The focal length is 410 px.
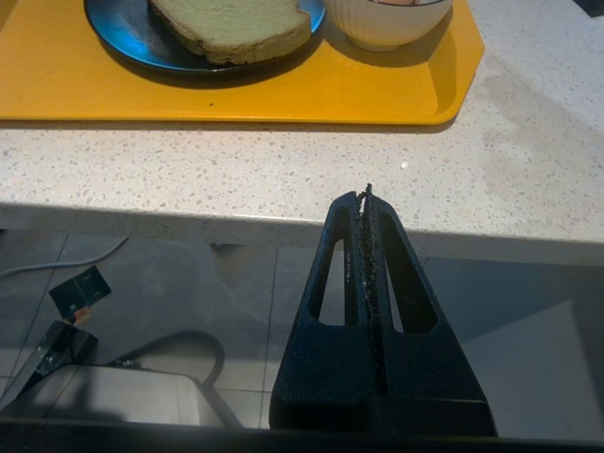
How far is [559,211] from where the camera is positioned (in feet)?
0.930

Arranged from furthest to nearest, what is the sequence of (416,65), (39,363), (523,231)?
(39,363), (416,65), (523,231)

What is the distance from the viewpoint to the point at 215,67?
0.310 m

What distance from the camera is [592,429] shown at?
35.4cm

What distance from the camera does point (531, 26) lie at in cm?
39.2

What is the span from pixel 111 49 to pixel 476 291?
567mm

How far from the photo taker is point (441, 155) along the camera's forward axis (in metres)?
0.304

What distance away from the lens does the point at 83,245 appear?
1.193 metres

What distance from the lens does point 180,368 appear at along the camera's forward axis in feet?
3.351

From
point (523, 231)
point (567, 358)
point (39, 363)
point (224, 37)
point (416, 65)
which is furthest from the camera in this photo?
point (39, 363)

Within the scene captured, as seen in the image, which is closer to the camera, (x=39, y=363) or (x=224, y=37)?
(x=224, y=37)

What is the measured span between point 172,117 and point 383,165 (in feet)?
0.513

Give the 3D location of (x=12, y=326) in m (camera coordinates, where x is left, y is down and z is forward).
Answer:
(0.747, 0.259, 1.069)

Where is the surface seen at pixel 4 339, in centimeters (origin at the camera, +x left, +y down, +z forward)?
(75.7, 28.7, 105.4)

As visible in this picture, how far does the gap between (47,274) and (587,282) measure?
49.14 inches

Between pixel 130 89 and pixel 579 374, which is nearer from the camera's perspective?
pixel 130 89

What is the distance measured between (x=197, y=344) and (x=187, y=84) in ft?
2.853

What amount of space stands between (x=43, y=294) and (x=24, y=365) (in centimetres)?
20.6

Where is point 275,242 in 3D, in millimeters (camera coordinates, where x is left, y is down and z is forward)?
(19, 11, 287)

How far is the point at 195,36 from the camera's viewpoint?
0.310m

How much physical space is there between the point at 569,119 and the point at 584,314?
18.6 centimetres

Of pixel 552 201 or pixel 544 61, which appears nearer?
pixel 552 201

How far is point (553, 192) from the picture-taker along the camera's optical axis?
0.291 m
